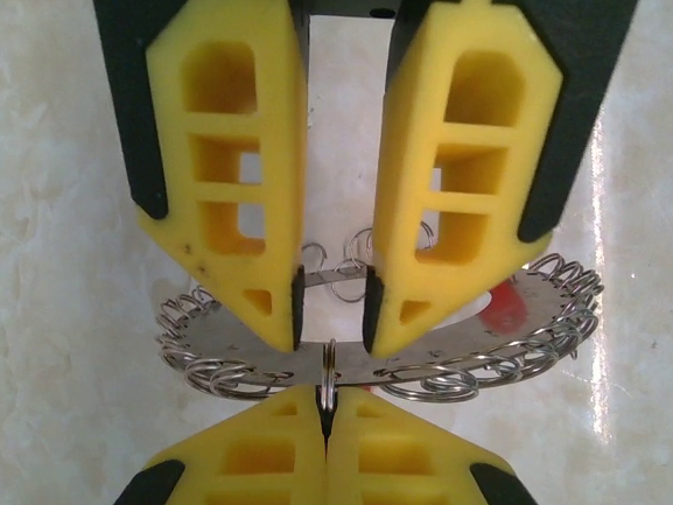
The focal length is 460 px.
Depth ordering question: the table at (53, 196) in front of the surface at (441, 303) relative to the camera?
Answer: no
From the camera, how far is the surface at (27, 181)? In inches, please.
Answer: 10.6 in
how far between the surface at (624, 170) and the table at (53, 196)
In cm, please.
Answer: 31.0 cm
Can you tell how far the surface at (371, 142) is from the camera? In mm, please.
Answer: 237 mm
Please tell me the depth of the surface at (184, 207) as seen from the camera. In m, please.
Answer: 0.072 m
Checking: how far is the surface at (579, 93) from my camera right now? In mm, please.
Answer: 63 mm
